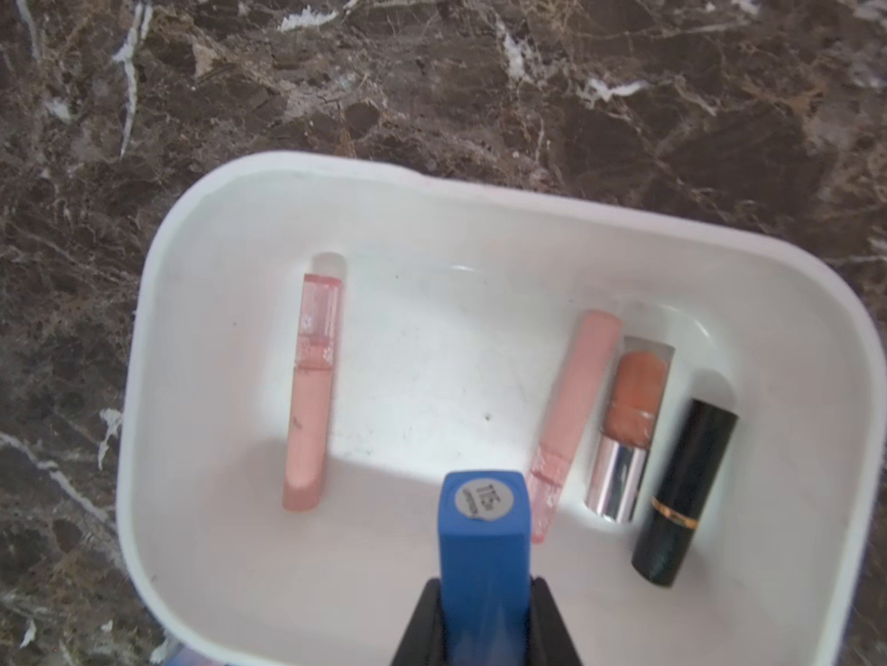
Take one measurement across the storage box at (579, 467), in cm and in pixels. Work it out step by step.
Physical size ≈ 24.5 cm
Edge pixels: (127, 386), (871, 520)
Apparent size = √((871 - 127)² + (520 - 386)²) = 756 px
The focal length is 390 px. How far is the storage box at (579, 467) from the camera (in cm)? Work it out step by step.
Depth = focal length × physical size / apparent size = 390 × 24.5 / 756 = 12.6 cm
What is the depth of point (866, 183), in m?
0.178
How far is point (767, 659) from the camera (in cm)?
13.5
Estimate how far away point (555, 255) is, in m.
0.163
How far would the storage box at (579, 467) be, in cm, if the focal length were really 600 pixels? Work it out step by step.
Depth = focal length × physical size / apparent size = 600 × 24.5 / 756 = 19.4 cm
